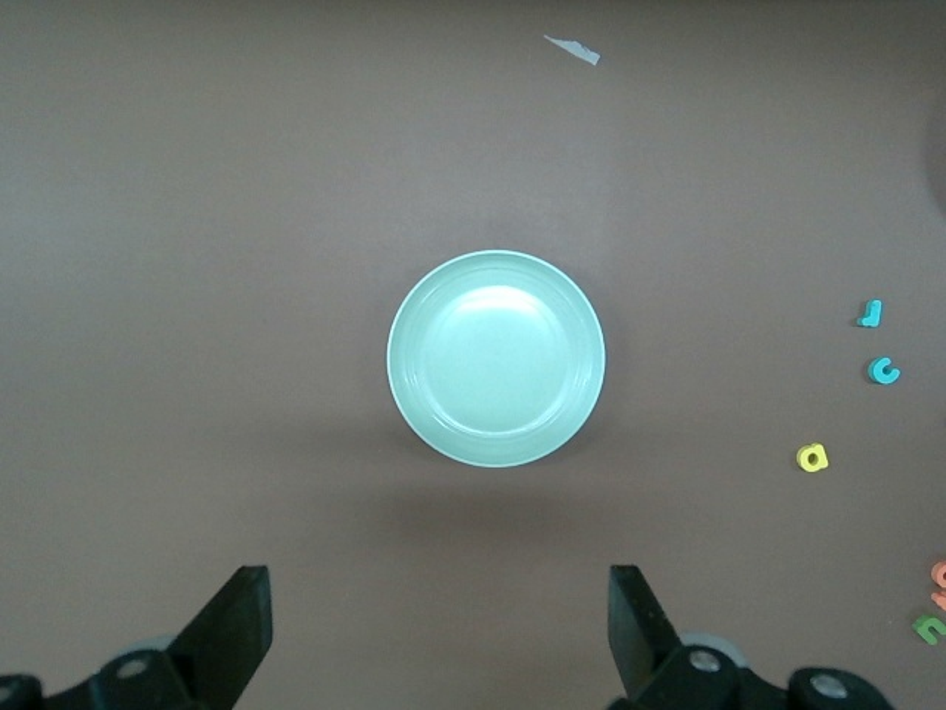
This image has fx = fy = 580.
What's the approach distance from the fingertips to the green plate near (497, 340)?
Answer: 38.0 centimeters
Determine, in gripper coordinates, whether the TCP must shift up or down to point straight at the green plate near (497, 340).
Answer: up
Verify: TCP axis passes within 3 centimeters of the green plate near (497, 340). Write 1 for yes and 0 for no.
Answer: 0
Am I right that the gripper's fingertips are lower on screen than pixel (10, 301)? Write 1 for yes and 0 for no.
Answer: 1
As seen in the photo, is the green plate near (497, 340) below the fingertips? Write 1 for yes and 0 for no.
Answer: 0
